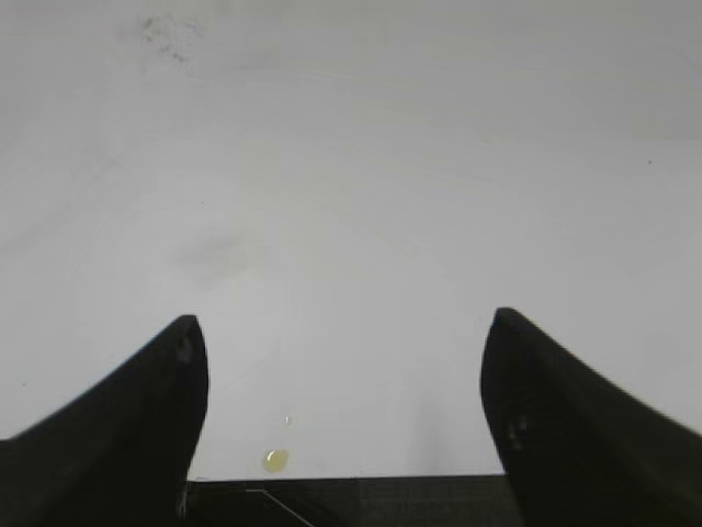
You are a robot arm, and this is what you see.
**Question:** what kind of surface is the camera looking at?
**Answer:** a flat, whitish surface with some smudges

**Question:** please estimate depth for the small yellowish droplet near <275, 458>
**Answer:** In camera coordinates, the small yellowish droplet near <275, 458> has a depth of 32.0 cm.

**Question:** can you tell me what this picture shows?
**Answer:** a mostly empty, slightly smudged white surface with a small yellowish spot near its bottom edge, seen between two dark gripper fingers.

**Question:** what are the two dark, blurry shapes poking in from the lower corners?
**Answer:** gripper fingers

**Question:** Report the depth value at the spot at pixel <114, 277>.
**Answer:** By my estimate, the spot at pixel <114, 277> is 35.3 cm from the camera.

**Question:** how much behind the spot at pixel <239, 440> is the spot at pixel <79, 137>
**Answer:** Subtracting the depth of the spot at pixel <239, 440> from that of the spot at pixel <79, 137> gives 5.9 cm.

